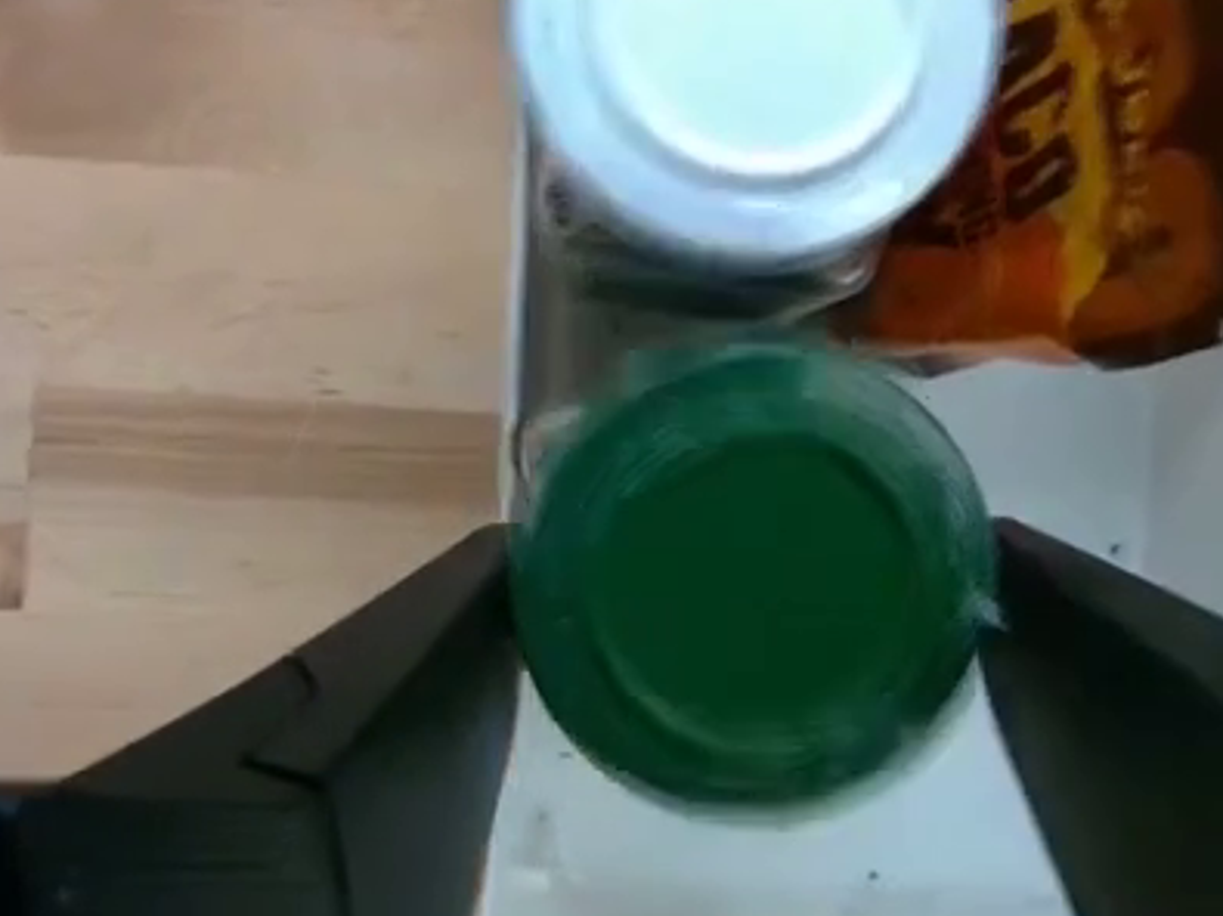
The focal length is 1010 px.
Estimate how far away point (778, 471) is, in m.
0.089
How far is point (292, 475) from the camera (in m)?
0.198
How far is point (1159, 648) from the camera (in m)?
0.078
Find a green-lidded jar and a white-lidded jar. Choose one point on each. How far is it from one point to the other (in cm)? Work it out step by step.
Green-lidded jar: pixel (750, 574), depth: about 9.0 cm
White-lidded jar: pixel (750, 26), depth: about 9.0 cm
Gap in the image plane: about 4.9 cm
Depth gap = 9.0 - 9.0 = 0.0 cm
Distance = sqrt(gap in the image plane^2 + depth gap^2) = sqrt(4.9^2 + 0.0^2) = 4.9 cm
